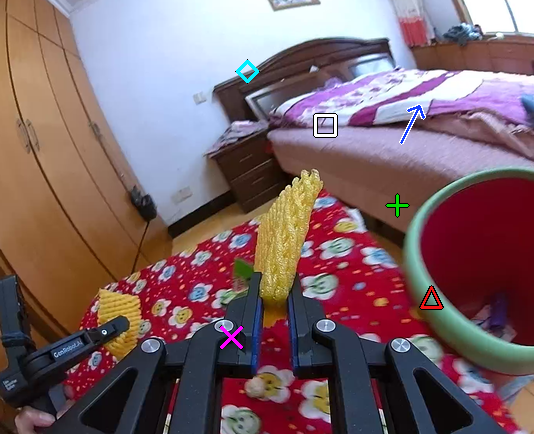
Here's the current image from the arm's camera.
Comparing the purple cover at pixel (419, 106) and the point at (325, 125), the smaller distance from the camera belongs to the purple cover at pixel (419, 106).
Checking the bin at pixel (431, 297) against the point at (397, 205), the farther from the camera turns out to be the point at (397, 205).
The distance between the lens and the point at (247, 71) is 1.791m.
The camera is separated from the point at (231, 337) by 0.073m.
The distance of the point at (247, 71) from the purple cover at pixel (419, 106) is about 1.561m.
